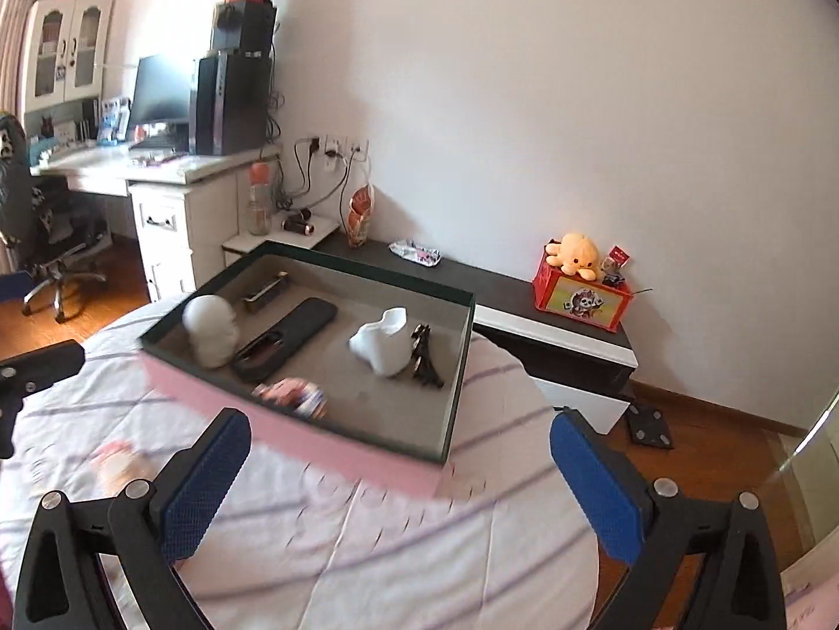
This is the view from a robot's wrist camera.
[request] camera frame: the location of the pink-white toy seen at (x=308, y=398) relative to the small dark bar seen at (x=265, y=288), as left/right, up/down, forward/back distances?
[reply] 8.5 cm to the right, 10.0 cm down and 12.6 cm back
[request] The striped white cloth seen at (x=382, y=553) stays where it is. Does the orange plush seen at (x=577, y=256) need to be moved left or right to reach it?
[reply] Left
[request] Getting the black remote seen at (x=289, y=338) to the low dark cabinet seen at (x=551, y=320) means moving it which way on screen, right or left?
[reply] Right
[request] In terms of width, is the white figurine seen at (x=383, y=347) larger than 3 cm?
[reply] Yes
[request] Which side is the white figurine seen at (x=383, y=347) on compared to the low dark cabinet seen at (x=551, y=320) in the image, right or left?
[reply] Left
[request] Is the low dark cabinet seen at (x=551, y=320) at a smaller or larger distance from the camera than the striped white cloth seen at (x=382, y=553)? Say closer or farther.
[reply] Farther
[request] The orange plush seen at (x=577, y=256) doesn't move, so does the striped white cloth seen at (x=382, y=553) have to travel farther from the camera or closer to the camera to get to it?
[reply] Farther
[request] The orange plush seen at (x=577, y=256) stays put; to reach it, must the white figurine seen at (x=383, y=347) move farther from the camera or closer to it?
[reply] Farther
